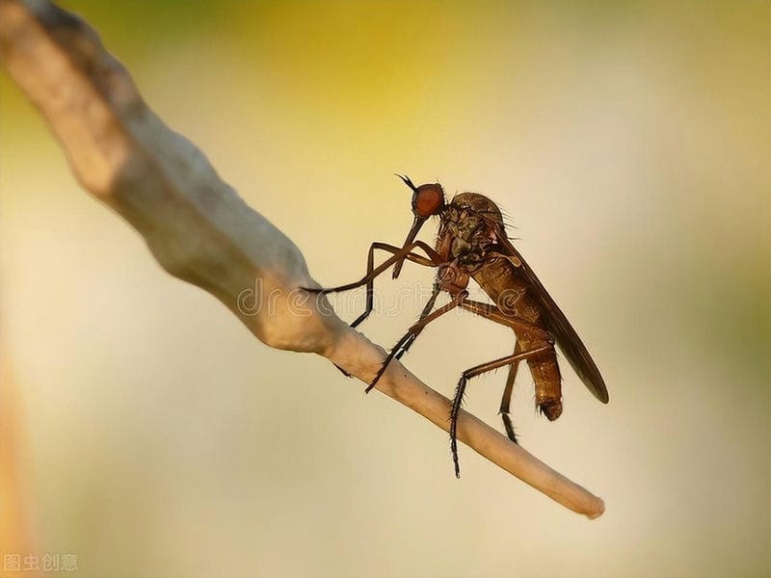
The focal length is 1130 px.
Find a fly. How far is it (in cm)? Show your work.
Location: (505, 288)
Edge pixels: (398, 175), (600, 401)
Apparent span = sqrt((600 - 398)^2 + (401 - 175)^2) = 303 px
True span: about 1.1 cm
Distance from the camera = focal length * true span / apparent span = 1130 * 1.1 / 303 = 4.1 cm
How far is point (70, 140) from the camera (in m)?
0.022
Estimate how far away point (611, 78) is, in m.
0.051
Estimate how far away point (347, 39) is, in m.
0.048
